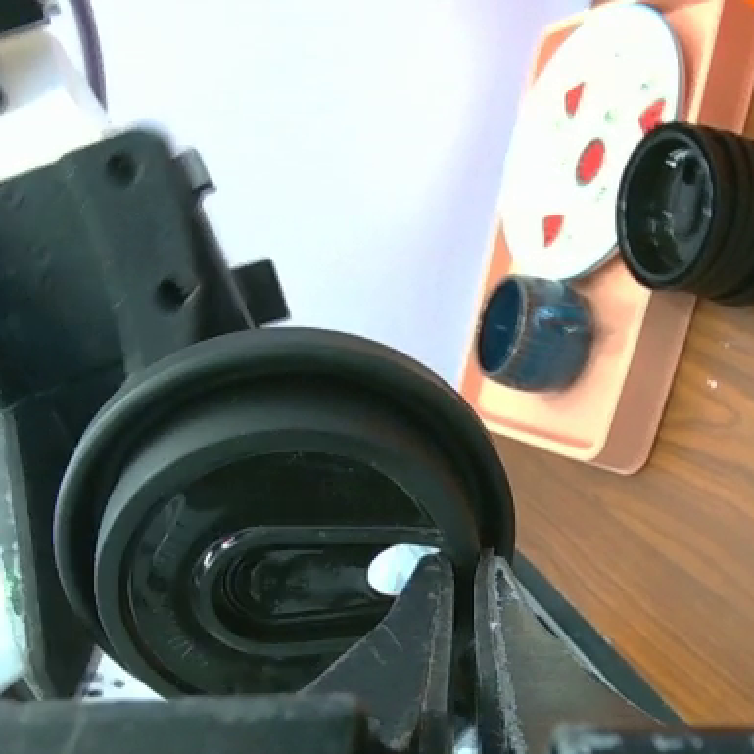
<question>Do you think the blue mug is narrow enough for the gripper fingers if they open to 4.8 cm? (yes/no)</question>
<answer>No</answer>
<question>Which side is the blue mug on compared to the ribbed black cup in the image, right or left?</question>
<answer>left</answer>
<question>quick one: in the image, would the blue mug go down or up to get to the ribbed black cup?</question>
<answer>up</answer>
